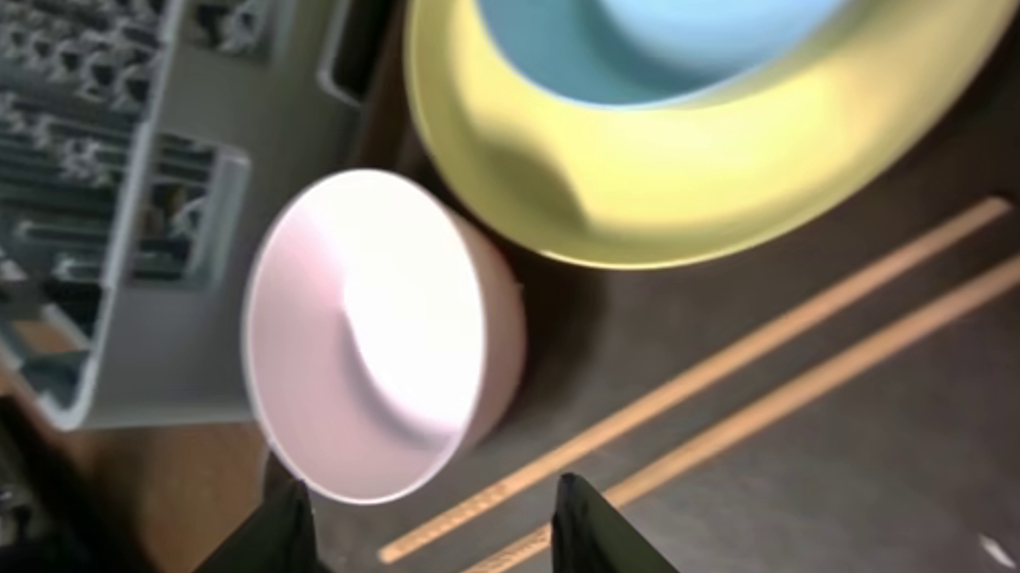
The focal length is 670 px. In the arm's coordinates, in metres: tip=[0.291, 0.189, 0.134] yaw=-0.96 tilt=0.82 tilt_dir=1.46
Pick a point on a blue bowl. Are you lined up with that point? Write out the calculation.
Blue bowl: at (638, 15)
Where the gripper would land if it went straight down: (709, 433)
Gap right in the image ~ -0.018 m
Gap up in the image ~ 0.138 m
Image right, in the arm's axes = (cos(yaw), sin(yaw)) = (cos(-0.96), sin(-0.96)) = (0.574, -0.819)
Image up, in the arm's axes = (-sin(yaw), cos(yaw)) = (0.819, 0.574)
Move = gap right * image right + gap up * image up = -0.018 * (0.574, -0.819) + 0.138 * (0.819, 0.574) = (0.103, 0.094) m
New position = tip + move = (0.291, 0.189) + (0.103, 0.094) = (0.394, 0.283) m
Length of the move = sqrt(0.103**2 + 0.094**2) = 0.139 m
Lined up (within 0.02 m)? 0.139 >= 0.02, so no
